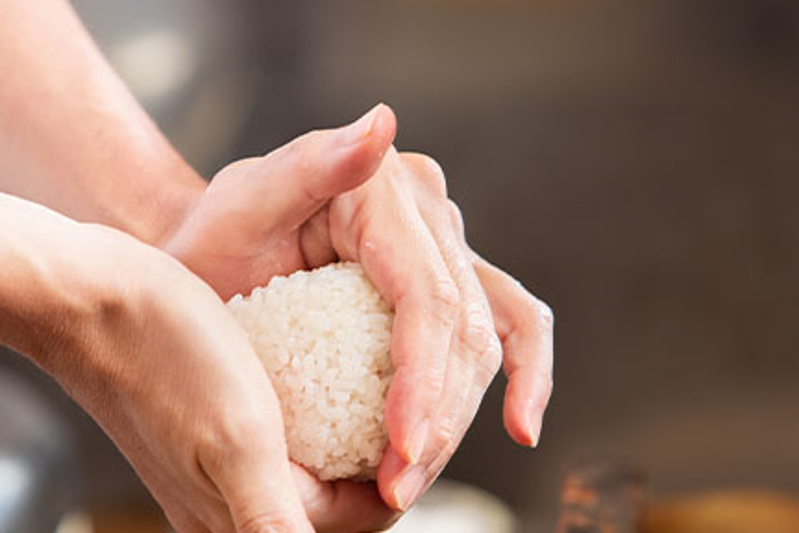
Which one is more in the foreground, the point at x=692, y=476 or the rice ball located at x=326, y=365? the rice ball located at x=326, y=365
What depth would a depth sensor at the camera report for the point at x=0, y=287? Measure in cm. about 80.1 centimeters
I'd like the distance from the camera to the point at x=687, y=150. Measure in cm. about 182.8 centimeters
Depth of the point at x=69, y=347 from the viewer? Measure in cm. about 82.2 centimeters
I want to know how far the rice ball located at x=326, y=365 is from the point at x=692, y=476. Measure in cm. about 104.0 centimeters
